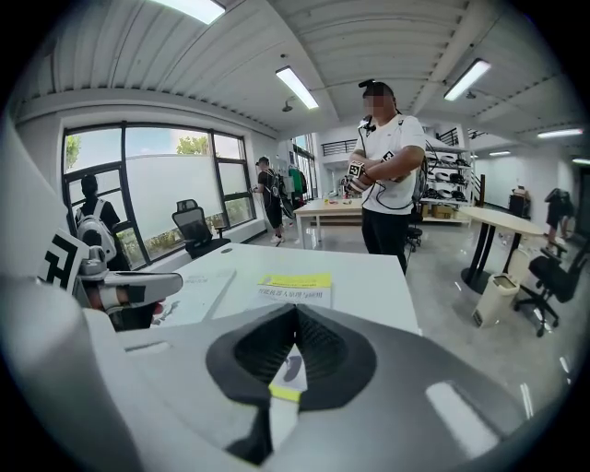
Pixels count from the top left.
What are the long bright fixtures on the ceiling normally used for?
They are normally used to light up the room.
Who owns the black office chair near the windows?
I can't tell who owns the chair from this photo.
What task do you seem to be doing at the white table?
I seem to be handling or reaching for printed items, such as the book, on the table.
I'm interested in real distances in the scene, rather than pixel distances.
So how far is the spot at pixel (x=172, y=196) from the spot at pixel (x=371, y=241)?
roughly 109.1 in
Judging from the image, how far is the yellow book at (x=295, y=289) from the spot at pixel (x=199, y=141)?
roughly 126.5 in
